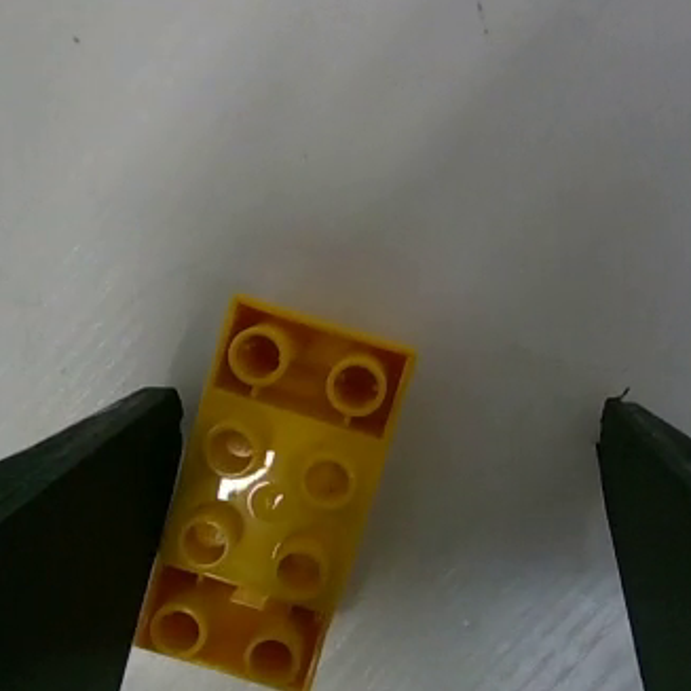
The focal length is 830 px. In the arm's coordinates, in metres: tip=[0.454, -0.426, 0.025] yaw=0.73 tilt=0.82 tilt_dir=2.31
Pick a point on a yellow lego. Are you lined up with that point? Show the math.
Yellow lego: at (282, 493)
Where the gripper would land if lowered straight down: (384, 415)
Error right in the image ≈ -0.016 m
Error up in the image ≈ -0.011 m
Image right, in the arm's axes = (cos(yaw), sin(yaw)) = (cos(0.73), sin(0.73)) = (0.745, 0.667)
Image up, in the arm's axes = (-sin(yaw), cos(yaw)) = (-0.667, 0.745)
Move = error right · image right + error up · image up = -0.016 · (0.745, 0.667) + (-0.011) · (-0.667, 0.745) = (-0.005, -0.019) m
Goal = tip + move = (0.454, -0.426) + (-0.005, -0.019) = (0.449, -0.445) m
Length of the move = √((-0.005)² + (-0.019)²) = 0.01965 m
Lined up (within 0.02 m)? 0.01965 < 0.02, so yes
